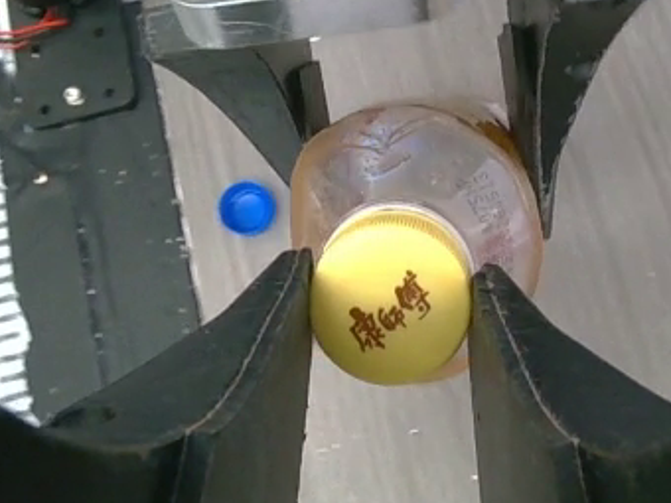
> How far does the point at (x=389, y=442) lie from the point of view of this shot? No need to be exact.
43 cm
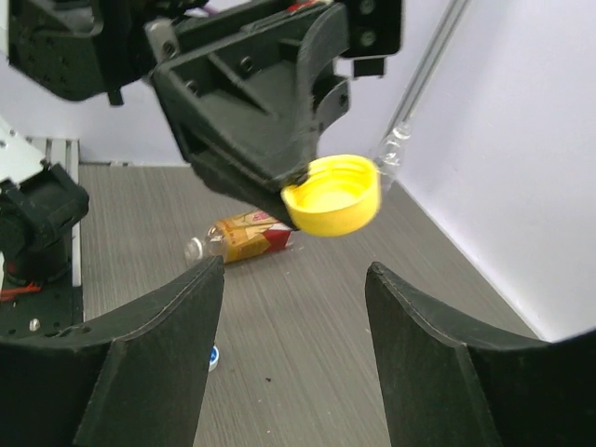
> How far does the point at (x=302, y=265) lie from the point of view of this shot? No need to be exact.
60 cm
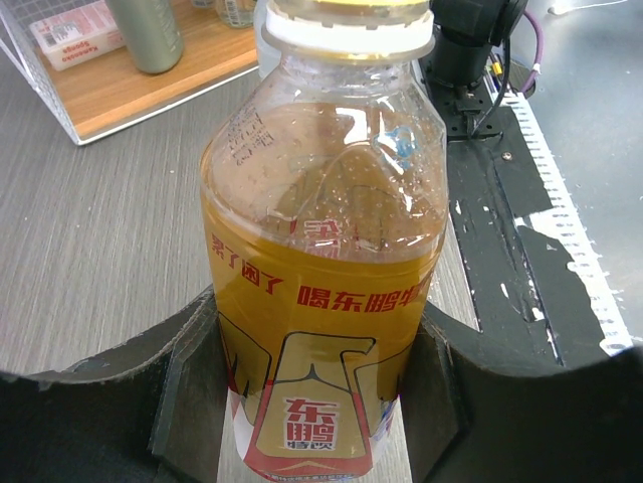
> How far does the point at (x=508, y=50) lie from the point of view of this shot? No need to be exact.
41 cm
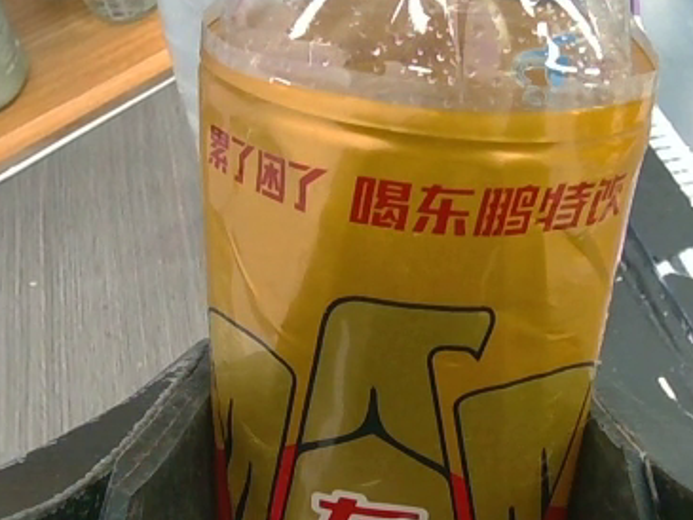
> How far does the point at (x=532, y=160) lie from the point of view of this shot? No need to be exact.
8 cm
